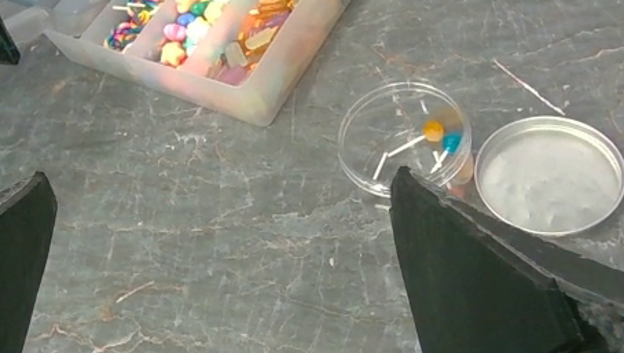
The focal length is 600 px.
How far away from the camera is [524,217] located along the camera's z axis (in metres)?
0.396

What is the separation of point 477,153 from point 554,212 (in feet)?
0.207

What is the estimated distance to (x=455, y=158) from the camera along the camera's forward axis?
1.233 ft

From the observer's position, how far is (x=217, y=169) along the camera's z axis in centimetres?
49.0

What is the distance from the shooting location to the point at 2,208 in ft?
0.358

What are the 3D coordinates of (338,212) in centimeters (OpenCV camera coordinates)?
(1.7, 2.5, 43.8)

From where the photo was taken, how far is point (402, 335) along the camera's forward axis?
0.384 meters

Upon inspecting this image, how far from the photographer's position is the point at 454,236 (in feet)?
0.373

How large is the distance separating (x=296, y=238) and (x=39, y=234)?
1.026 ft

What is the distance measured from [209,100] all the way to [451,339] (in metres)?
0.416

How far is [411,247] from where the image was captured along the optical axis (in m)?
0.138

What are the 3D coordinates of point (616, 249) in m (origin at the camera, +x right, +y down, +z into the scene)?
(0.173, 0.040, 0.375)

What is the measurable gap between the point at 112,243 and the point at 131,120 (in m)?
0.129

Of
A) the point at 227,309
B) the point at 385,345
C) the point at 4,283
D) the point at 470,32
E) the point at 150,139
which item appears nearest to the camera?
the point at 4,283

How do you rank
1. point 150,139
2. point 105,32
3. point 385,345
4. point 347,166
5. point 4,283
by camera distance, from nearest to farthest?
point 4,283, point 385,345, point 347,166, point 150,139, point 105,32

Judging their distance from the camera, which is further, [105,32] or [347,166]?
[105,32]

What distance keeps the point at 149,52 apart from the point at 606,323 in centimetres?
52.2

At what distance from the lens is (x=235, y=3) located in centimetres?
51.9

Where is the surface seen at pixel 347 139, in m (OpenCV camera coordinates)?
(0.025, -0.029, 0.467)

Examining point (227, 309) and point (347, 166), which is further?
point (347, 166)

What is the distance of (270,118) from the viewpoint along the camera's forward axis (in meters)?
0.492

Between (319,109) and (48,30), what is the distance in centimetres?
30.6

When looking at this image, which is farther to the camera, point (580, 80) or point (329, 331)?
point (580, 80)
